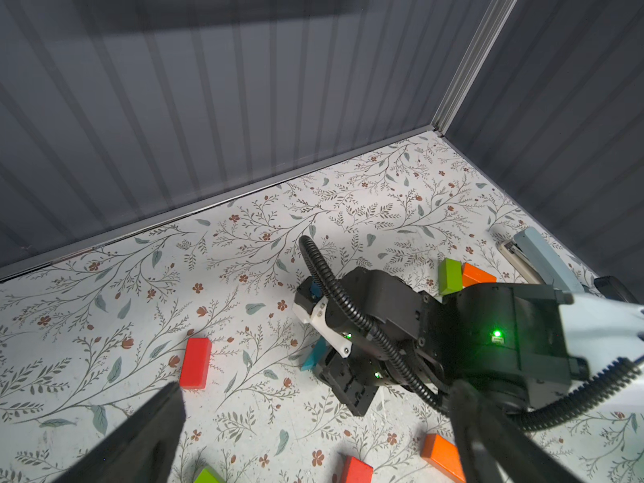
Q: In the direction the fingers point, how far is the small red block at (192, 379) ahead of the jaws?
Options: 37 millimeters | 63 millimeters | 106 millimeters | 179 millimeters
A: 179 millimeters
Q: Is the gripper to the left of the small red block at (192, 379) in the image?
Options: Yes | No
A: No
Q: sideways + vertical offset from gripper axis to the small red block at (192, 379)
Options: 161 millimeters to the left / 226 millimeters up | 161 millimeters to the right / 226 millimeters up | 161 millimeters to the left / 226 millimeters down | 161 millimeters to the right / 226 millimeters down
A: 161 millimeters to the left / 226 millimeters down
